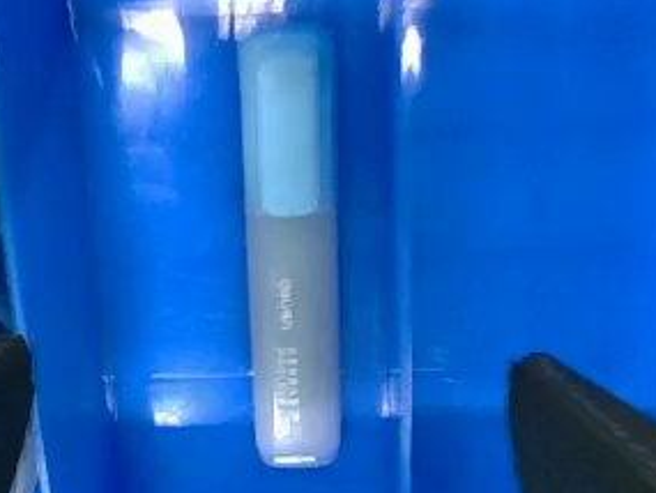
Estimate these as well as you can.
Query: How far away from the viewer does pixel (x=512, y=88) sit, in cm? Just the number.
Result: 23.5
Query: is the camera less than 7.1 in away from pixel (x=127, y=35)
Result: nope
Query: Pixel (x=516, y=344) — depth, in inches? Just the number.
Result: 10.0
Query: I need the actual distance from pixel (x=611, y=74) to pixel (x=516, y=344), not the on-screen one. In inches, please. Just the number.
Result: 3.0
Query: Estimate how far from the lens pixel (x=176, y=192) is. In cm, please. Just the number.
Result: 24.1
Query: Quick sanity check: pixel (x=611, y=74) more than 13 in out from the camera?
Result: nope
